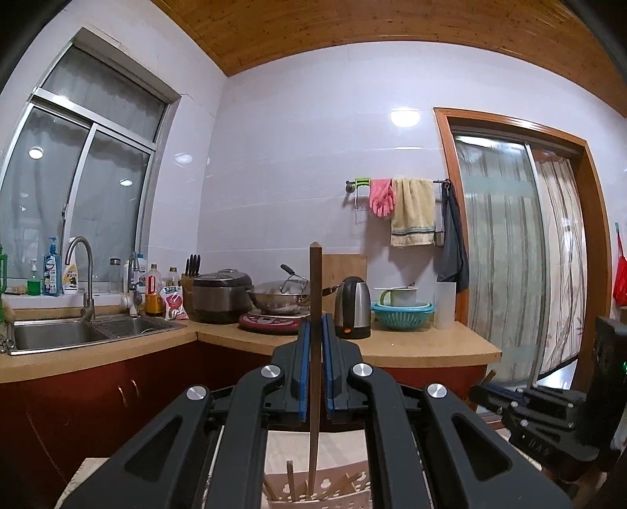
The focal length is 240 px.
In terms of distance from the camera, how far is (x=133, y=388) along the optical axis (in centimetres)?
53.6

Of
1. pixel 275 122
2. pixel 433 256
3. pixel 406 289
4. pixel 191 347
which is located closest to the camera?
pixel 191 347

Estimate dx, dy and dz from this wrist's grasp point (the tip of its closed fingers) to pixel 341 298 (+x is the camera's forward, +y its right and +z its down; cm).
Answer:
(73.8, 9.6, 9.4)

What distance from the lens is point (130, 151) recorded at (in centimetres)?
115.3

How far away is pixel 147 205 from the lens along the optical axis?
1229 mm

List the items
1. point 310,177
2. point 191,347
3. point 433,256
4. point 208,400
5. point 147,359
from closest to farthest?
point 208,400 < point 147,359 < point 191,347 < point 433,256 < point 310,177

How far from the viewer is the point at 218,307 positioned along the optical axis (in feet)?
3.35

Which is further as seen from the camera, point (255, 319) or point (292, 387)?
point (255, 319)

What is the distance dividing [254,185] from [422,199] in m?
1.04

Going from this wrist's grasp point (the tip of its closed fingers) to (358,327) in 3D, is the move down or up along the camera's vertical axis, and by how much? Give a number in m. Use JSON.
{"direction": "down", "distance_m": 0.203}

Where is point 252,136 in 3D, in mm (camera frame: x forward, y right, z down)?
(1554, -464, -943)

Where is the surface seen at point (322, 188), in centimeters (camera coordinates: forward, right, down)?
(136.8, 4.1, -44.2)

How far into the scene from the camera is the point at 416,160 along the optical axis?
121.5 cm

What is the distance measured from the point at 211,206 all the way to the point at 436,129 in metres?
1.63

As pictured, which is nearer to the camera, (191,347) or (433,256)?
(191,347)

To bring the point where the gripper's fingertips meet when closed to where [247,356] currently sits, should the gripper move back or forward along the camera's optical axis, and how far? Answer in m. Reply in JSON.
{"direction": "forward", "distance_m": 0.687}

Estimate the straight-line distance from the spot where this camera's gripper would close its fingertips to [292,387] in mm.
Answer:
57

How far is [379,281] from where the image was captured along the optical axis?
1242 millimetres

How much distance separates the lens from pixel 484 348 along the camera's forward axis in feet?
1.99

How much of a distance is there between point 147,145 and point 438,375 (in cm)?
199.2

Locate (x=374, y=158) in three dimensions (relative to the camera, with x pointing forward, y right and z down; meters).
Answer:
(1.288, 0.347, -0.616)

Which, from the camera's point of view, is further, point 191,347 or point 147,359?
point 191,347

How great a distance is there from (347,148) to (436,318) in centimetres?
107.5

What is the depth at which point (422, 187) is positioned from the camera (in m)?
1.11

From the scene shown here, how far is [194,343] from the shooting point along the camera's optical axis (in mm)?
875

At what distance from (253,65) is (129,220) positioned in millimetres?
1759

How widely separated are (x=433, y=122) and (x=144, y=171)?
1.95m
